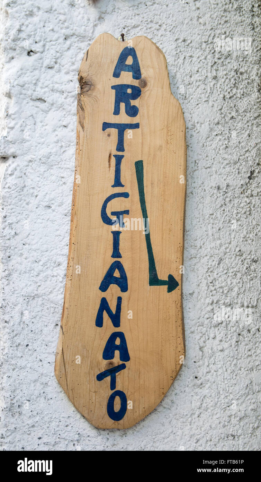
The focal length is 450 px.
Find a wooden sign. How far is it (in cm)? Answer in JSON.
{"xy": [124, 236], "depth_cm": 59.1}
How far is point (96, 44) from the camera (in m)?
0.603
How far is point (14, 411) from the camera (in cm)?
58.2
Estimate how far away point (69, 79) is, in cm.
61.7
